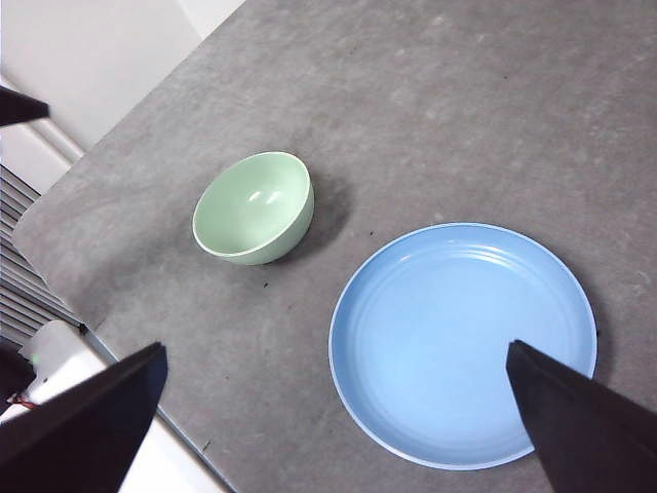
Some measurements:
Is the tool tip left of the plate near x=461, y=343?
Yes.

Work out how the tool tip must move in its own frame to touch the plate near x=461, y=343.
Right: 3.9 inches, down: 5.3 inches, forward: 8.4 inches.

